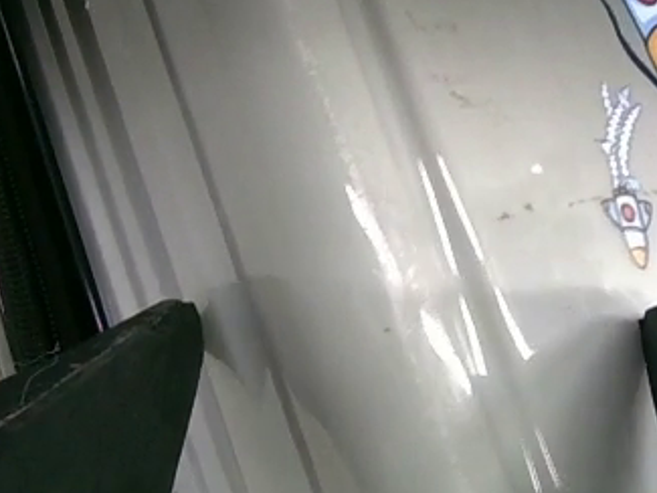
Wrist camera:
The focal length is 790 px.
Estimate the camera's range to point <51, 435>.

approx. 10.1 cm

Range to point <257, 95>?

approx. 12.8 cm

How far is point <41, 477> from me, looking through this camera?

approx. 9.8 cm

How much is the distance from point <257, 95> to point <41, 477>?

approx. 6.3 cm

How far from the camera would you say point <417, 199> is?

approx. 12.7 cm

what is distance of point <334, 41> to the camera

approx. 12.9 cm

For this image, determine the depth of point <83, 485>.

approx. 10.9 cm

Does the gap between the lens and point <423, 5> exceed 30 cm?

no

